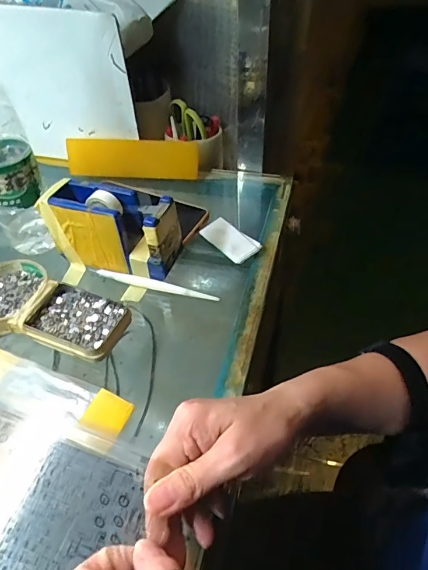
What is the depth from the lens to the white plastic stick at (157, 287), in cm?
41.5
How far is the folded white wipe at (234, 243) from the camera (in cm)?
45.5
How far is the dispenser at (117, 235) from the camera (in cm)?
41.7
